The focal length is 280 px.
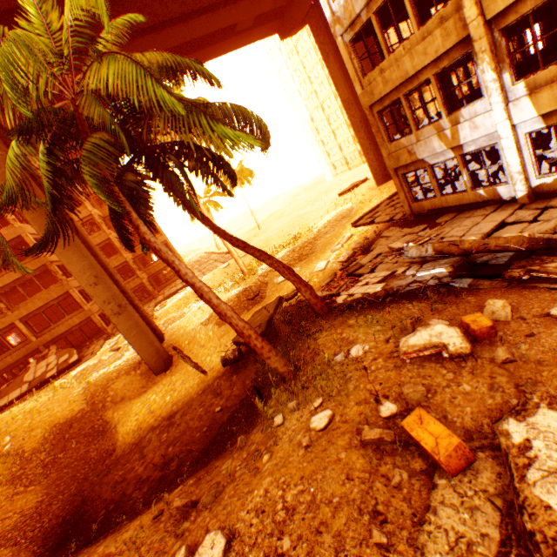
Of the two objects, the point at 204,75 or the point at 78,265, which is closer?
the point at 204,75

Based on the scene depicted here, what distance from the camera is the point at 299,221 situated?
33.2 meters

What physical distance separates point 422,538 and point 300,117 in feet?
256

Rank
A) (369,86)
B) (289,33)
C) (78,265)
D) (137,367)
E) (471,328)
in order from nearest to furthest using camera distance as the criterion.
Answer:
(471,328)
(369,86)
(78,265)
(137,367)
(289,33)

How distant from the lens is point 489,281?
680cm

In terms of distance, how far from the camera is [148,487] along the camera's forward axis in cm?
823

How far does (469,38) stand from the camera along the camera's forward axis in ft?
28.0

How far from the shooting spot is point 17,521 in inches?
347

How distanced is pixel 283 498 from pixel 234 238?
778 cm

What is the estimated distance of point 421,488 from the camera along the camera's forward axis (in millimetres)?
3354

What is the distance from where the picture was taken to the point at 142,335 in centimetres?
1628

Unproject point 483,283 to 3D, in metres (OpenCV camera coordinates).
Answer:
(5.05, 0.12, 6.86)

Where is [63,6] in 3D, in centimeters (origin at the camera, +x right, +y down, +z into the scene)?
(-1012, -1277, 1308)

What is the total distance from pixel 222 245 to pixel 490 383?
5244cm

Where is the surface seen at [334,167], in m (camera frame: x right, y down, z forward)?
(13.86, -27.39, 68.75)

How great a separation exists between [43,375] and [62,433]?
41.4 feet

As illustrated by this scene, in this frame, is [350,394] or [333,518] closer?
[333,518]

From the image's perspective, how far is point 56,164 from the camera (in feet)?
27.7

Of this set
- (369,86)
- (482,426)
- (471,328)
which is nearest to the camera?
(482,426)

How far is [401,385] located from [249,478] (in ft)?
10.1

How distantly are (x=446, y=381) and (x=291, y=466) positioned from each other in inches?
112

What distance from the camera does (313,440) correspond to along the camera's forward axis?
182 inches

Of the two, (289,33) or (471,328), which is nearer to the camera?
(471,328)
